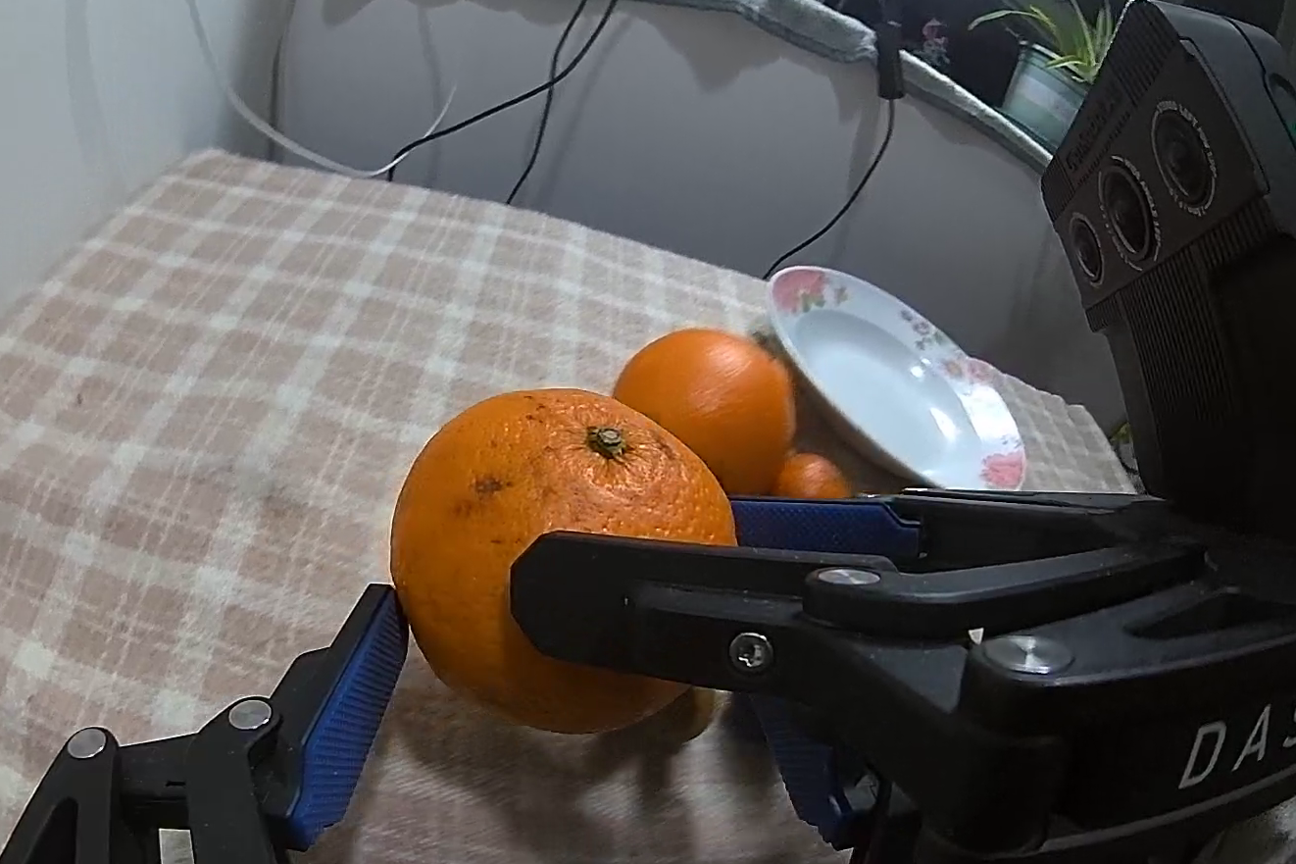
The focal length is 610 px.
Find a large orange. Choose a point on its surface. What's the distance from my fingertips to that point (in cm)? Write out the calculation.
Where the fingertips would meet: at (571, 594), depth ≈ 13.1 cm
Large orange: at (705, 383), depth ≈ 18.4 cm
Ahead = object depth − fingertip depth = 18.4 − 13.1 = 5.3 cm
Right of the fingertips ≈ 4.1 cm
Down from the fingertips ≈ -5.1 cm
Straight-line distance = √(ahead² + right² + down²) = √(5.3² + 4.1² + (-5.1)²) = 8.4 cm
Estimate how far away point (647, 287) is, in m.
0.325
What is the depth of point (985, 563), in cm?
11.9
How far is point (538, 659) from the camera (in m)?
0.094
